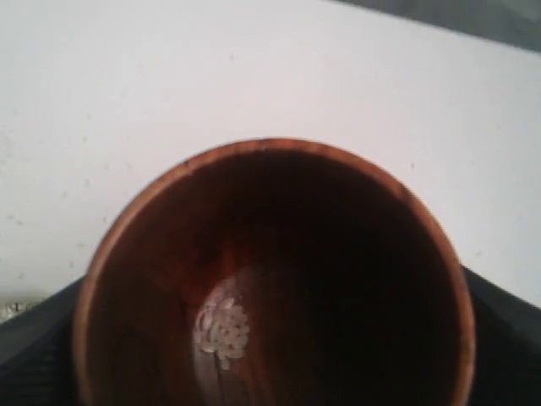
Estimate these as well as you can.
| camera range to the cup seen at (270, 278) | 13.9 cm |
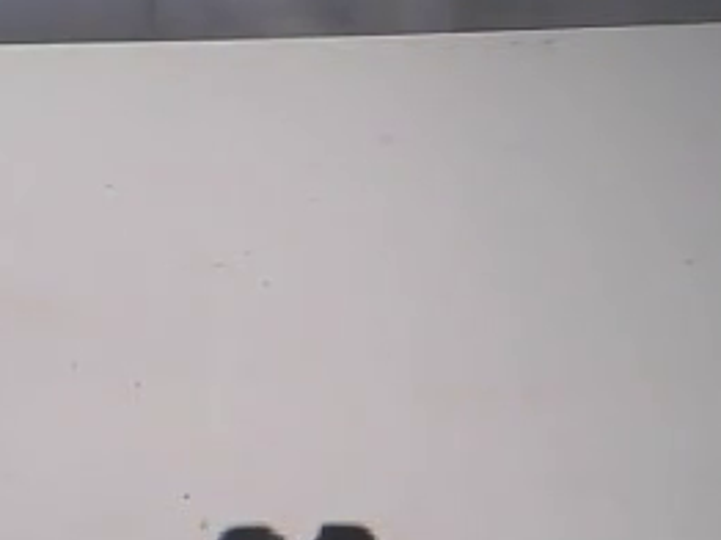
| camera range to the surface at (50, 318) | 48.7 cm |
